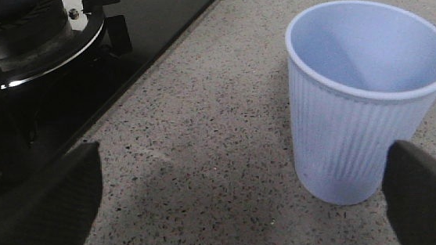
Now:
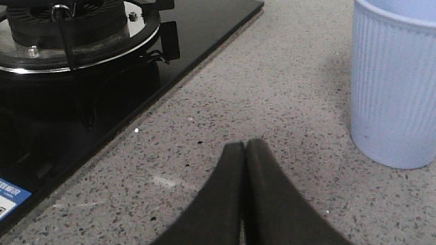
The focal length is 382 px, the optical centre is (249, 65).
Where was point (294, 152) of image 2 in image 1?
[233, 187]
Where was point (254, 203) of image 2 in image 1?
on the gripper
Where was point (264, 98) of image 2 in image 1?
[209, 117]
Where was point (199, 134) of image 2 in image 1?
[135, 167]
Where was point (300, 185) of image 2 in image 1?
[235, 230]
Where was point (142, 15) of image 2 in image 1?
[83, 11]
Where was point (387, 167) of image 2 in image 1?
[327, 204]
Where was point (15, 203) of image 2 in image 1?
out of view
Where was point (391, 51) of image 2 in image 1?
[320, 111]
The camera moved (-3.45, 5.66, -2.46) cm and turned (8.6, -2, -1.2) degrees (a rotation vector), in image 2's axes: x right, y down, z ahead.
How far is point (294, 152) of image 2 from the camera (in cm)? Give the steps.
Same point in image 1: (233, 187)
Lens distortion: small
Corrected for the turn = (233, 187) rotated by (-8.6, 2, 1.2) degrees = (242, 253)
Shift in y = 253 − 152 = 101 px
Pixels from centre = 253 − 65 = 188 px
Depth = (focal length × move down − pixels from centre × move ahead) / shift = (382 × 5.66 − 188 × (-2.46)) / 101 = (2162.12 − (-462.48)) / 101 = 2624.6 / 101 = 26.0 cm
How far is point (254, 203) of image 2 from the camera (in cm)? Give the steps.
Same point in image 1: it moves with the camera, so can't triangulate
Depth ≈ 8.6 cm
